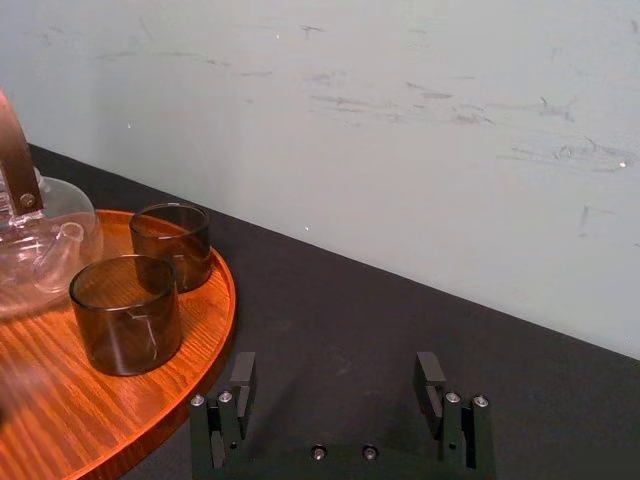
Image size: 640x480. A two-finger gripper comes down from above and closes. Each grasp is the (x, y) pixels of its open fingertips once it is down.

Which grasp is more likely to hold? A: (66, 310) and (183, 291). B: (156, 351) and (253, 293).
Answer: A

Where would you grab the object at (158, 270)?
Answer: [[58, 327], [193, 300]]

